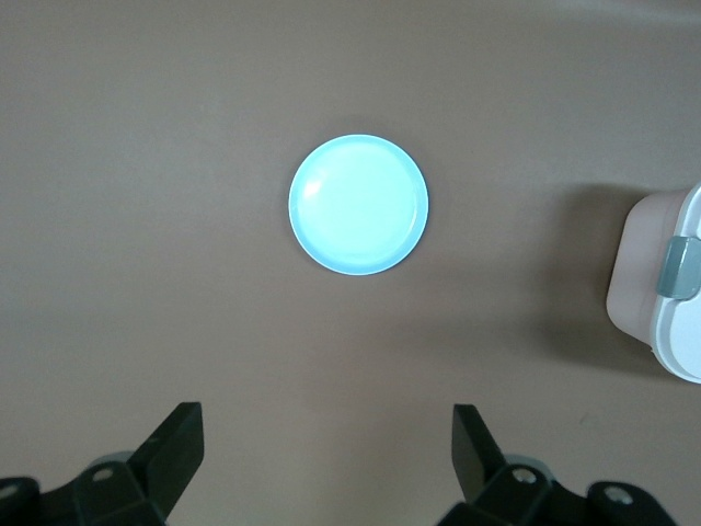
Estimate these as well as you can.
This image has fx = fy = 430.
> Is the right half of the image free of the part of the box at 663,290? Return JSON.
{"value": "no"}
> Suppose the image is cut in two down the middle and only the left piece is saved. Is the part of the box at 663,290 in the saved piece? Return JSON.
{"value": "no"}
